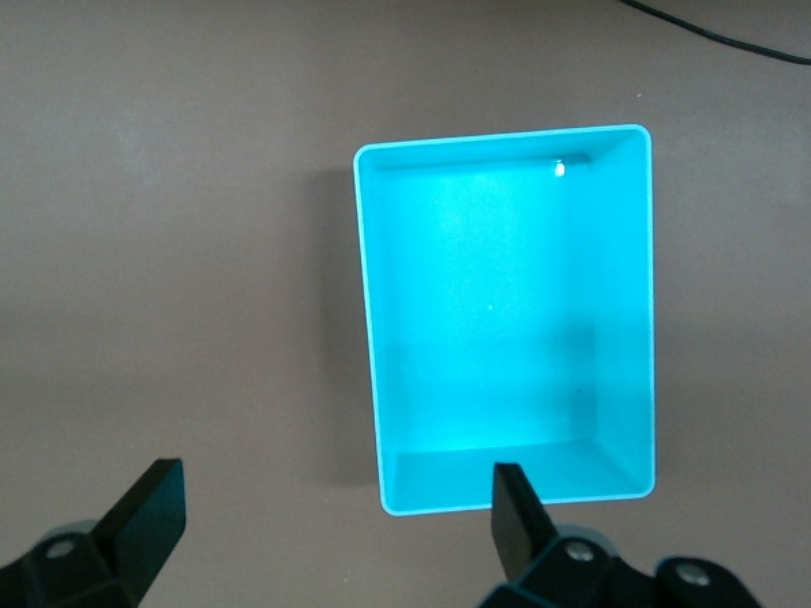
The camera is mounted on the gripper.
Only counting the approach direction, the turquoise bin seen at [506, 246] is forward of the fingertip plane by 37.0 cm.
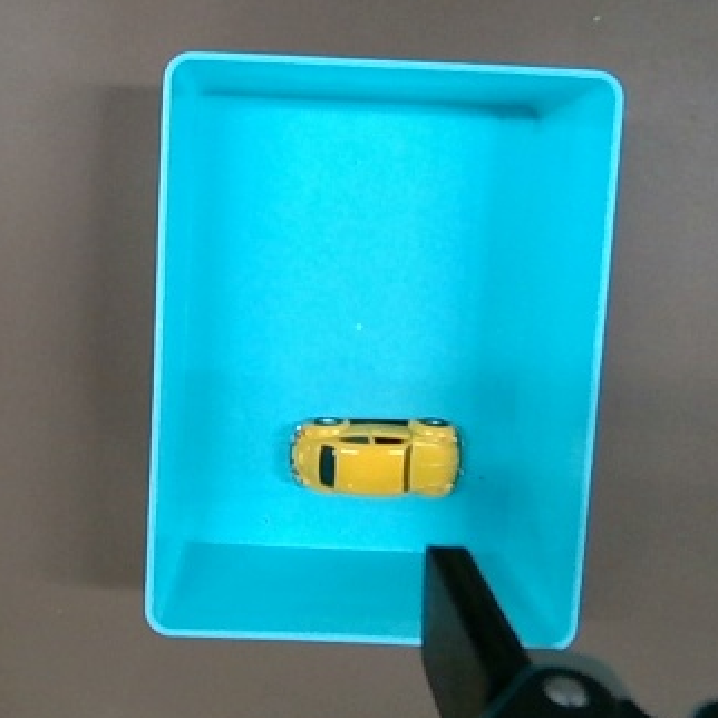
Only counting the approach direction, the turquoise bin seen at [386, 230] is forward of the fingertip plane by 39.3 cm.
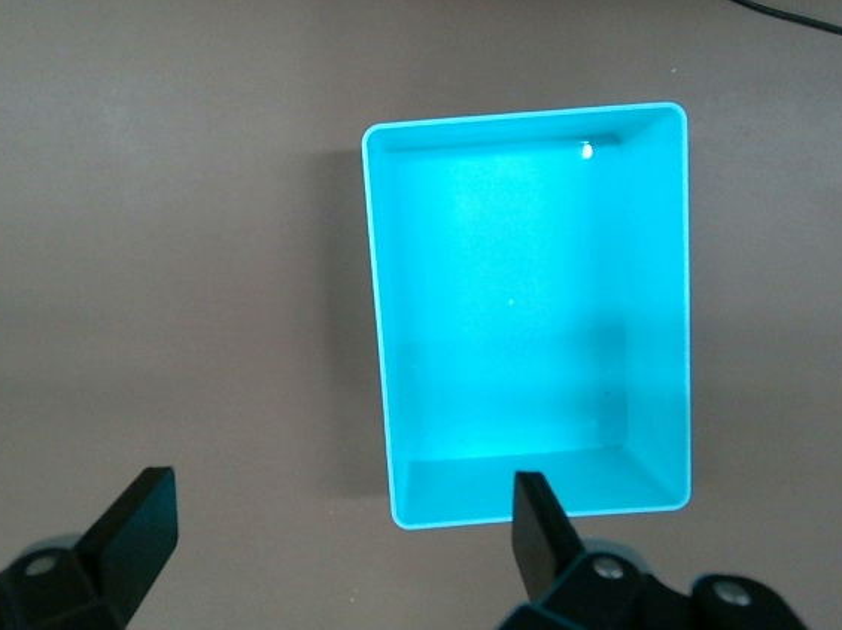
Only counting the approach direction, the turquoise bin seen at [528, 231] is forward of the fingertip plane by 37.0 cm.
